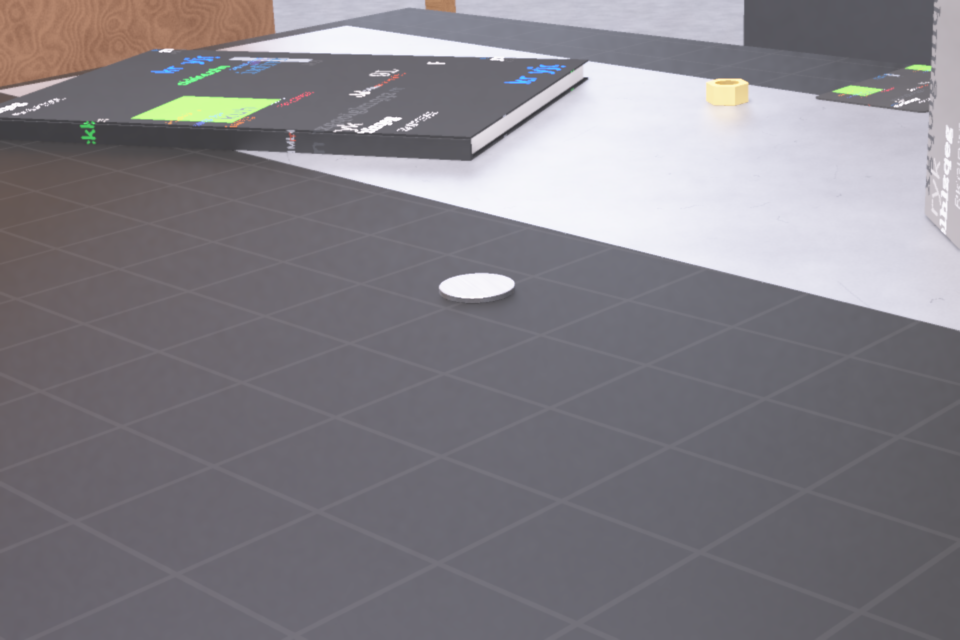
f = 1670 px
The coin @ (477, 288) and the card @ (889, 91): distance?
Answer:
31.1 cm
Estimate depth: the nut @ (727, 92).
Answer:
72.0 cm
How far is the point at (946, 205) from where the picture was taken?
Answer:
52.5 cm
